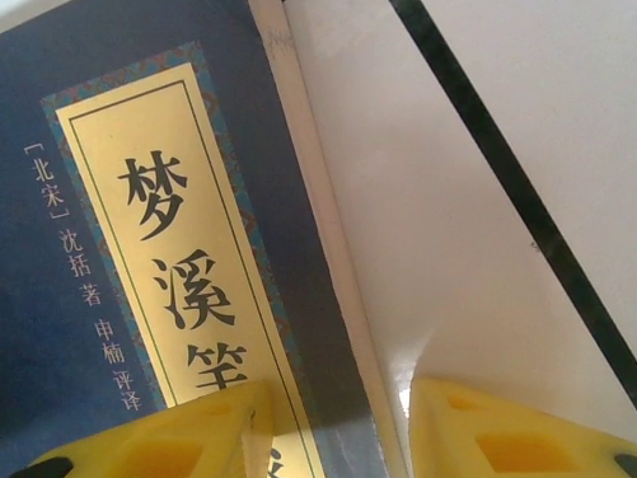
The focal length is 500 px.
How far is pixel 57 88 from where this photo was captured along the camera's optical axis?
0.278 feet

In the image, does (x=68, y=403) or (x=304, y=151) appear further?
(x=68, y=403)

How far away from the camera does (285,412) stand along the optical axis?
0.09 meters

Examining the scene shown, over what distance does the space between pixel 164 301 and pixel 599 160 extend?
7.5cm

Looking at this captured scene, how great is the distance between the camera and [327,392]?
0.288 feet

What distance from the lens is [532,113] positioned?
0.07 m

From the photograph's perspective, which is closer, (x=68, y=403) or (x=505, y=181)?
(x=505, y=181)

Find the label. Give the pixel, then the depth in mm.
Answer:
[176, 253], 88 mm

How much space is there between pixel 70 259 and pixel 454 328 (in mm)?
72

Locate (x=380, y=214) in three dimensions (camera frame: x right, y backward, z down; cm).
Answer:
(1.0, -8.4, -0.4)

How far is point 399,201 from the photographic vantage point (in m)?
0.08

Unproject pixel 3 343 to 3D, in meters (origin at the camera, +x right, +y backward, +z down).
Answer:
(-0.069, -0.111, 0.023)

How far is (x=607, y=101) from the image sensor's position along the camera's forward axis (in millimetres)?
68

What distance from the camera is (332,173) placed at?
0.09 metres

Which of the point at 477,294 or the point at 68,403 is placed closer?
the point at 477,294

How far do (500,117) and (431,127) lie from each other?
0.01 metres

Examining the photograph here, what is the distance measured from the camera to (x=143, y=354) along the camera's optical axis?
3.87 inches

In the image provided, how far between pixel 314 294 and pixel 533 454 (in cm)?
3.9
